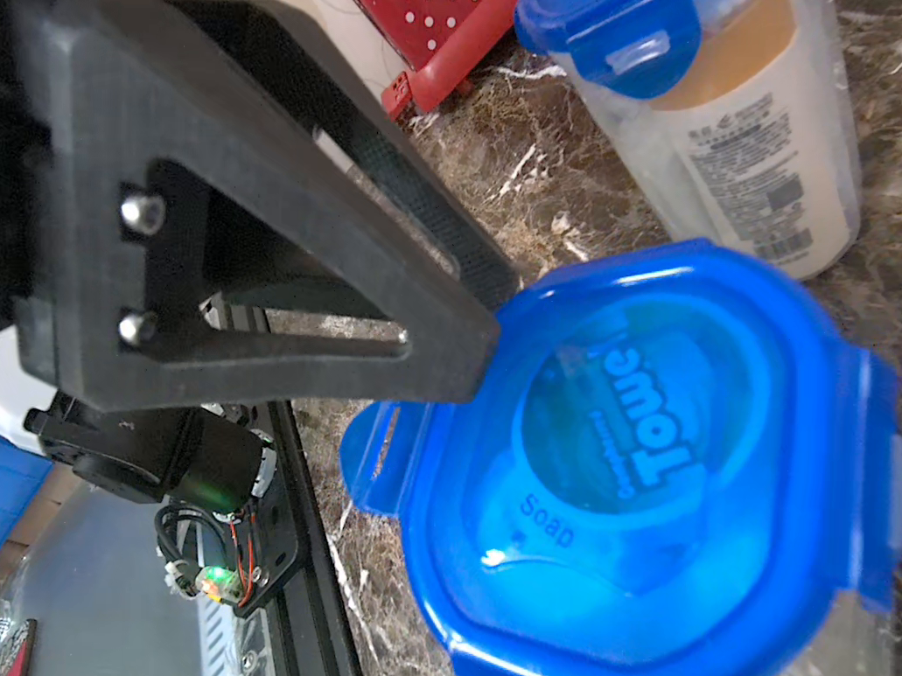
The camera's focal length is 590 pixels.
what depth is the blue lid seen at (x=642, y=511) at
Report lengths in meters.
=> 0.098 meters.
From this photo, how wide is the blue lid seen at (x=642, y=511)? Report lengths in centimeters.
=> 8.4 centimeters.
